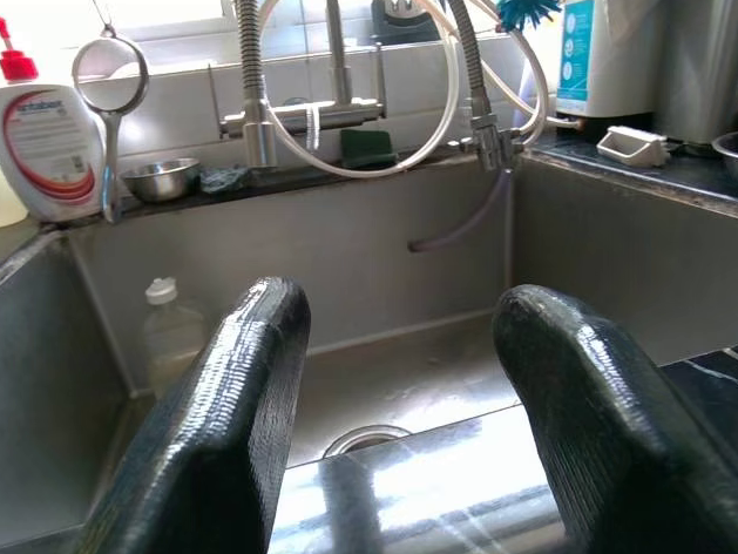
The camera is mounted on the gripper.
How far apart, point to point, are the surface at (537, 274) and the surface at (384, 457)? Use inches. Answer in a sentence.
The vector from the surface at (537, 274) to the surface at (384, 457) has a length of 18.9 inches.
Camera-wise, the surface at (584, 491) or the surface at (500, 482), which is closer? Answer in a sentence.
For the surface at (584, 491) versus the surface at (500, 482), closer to the camera is the surface at (584, 491).
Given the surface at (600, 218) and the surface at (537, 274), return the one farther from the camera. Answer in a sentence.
Between the surface at (600, 218) and the surface at (537, 274), the one lying at greater depth is the surface at (537, 274).
